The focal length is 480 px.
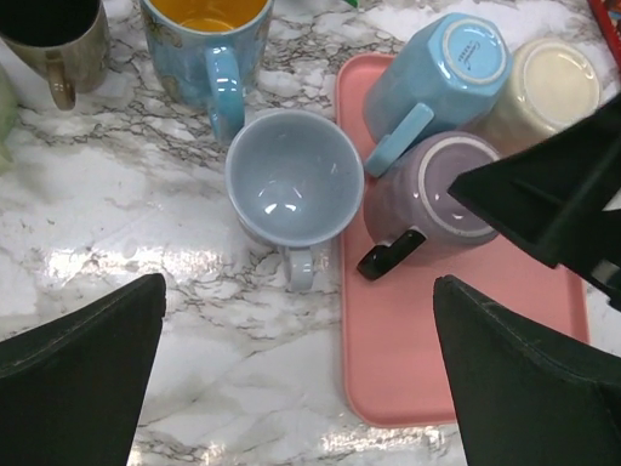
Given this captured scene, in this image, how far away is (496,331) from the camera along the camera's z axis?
3.86 inches

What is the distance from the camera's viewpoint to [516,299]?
0.408m

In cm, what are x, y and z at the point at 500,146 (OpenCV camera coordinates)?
(15.5, -7.1, 38.2)

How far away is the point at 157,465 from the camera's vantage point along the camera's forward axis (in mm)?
335

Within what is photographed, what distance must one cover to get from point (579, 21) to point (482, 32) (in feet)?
0.798

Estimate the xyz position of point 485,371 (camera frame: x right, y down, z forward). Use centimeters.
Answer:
(3.9, 3.1, 10.5)

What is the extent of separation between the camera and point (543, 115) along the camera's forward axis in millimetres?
342

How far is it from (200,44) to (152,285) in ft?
0.624

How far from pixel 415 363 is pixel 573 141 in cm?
23.2

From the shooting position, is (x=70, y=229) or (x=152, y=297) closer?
(x=152, y=297)

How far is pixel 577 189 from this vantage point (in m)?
0.185

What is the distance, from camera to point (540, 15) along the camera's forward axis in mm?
467

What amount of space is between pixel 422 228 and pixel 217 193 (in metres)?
0.161

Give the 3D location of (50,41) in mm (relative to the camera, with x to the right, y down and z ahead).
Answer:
(-186, -136, 338)

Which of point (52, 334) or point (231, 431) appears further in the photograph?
point (231, 431)

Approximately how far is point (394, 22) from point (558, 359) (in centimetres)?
41.3

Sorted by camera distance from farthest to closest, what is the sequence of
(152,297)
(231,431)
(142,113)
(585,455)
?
(142,113)
(231,431)
(152,297)
(585,455)

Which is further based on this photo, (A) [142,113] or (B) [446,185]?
(A) [142,113]

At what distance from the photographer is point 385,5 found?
43.2 cm

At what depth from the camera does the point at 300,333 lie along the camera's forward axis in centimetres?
36.9

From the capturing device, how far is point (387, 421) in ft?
1.202

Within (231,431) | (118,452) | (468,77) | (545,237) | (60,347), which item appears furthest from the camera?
(231,431)

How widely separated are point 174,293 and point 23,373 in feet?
0.924
